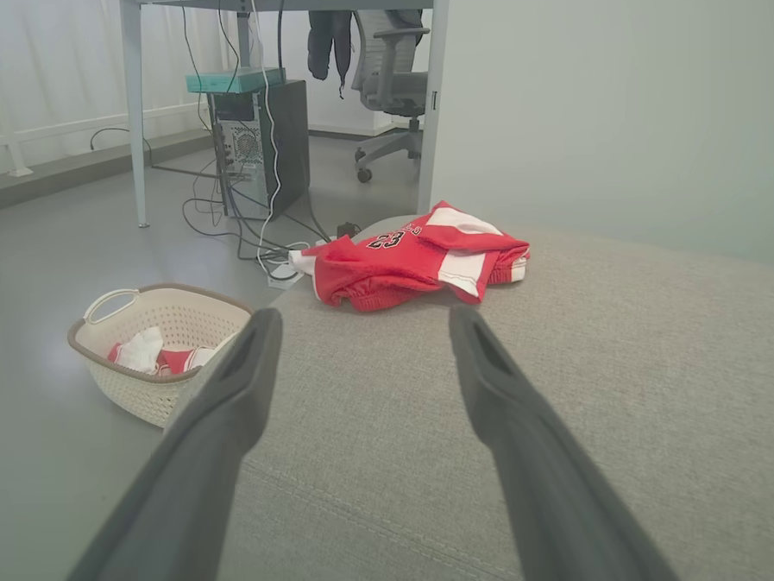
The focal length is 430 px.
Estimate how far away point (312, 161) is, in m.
2.546
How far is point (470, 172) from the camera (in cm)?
91.8
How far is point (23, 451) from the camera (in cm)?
70.0
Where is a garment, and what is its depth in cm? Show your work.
Position in the image: (447, 249)
Endpoints: (319, 298), (509, 235)
Span in the image = sqrt((509 - 319)**2 + (298 - 235)**2) = 200 px
Actual span ~ 19.4 cm
Distance = focal length * actual span / span in the image = 430 * 19.4 / 200 = 41.7 cm
